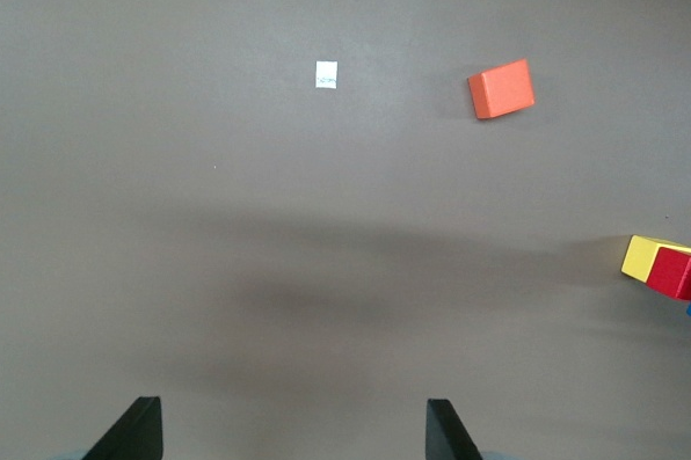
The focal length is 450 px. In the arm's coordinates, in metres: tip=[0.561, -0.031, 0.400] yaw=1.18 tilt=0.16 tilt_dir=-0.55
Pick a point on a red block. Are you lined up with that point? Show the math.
Red block: at (501, 89)
Going straight down, the gripper lands at: (323, 208)
Gap right in the image ~ 0.195 m
Gap up in the image ~ 0.133 m
Image right, in the arm's axes = (cos(yaw), sin(yaw)) = (cos(1.18), sin(1.18)) = (0.381, 0.925)
Image up, in the arm's axes = (-sin(yaw), cos(yaw)) = (-0.925, 0.381)
Move = gap right * image right + gap up * image up = 0.195 * (0.381, 0.925) + 0.133 * (-0.925, 0.381) = (-0.049, 0.231) m
Target = tip + move = (0.561, -0.031) + (-0.049, 0.231) = (0.512, 0.200) m
Length of the move = sqrt((-0.049)**2 + 0.231**2) = 0.236 m
Lined up (within 0.02 m)? 0.236 >= 0.02, so no
